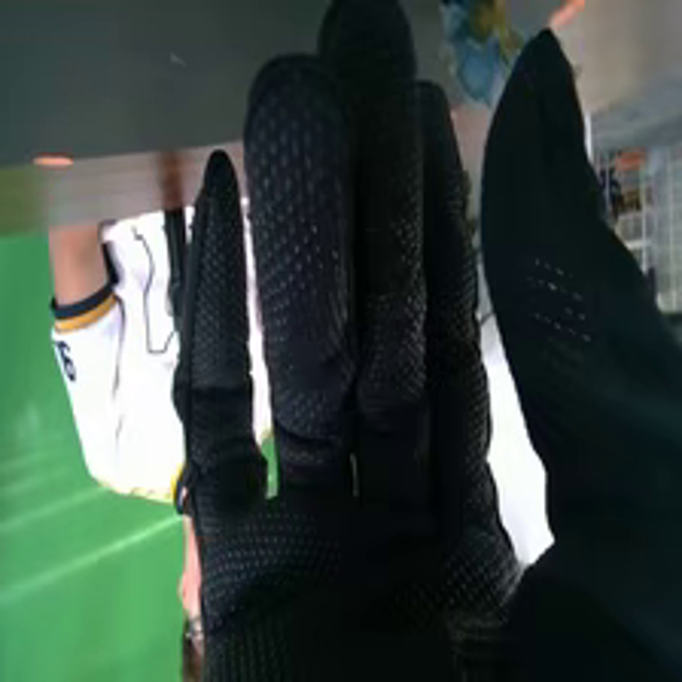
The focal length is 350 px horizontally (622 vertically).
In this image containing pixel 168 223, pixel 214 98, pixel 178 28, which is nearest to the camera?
pixel 178 28

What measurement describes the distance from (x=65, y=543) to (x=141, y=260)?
1.968ft

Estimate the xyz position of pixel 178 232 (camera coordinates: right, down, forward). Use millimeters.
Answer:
(-163, -58, 335)

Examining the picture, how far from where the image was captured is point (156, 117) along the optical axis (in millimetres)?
184

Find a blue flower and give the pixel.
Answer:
[479,59]

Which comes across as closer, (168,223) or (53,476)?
(168,223)

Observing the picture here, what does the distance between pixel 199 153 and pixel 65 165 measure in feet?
0.246

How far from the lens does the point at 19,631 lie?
835 millimetres

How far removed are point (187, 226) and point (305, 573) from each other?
0.321 m

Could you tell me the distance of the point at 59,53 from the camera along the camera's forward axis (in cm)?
13.2

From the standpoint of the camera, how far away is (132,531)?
92.6 centimetres

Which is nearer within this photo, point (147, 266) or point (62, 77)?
point (62, 77)

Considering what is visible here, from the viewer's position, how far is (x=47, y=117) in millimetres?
161

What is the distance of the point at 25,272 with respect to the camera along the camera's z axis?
2.692 ft

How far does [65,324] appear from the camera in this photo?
20.26 inches

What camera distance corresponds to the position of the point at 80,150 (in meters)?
0.192

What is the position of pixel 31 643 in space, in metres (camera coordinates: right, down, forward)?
(-0.772, 0.425, 0.847)

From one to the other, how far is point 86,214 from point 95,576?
2.815 ft
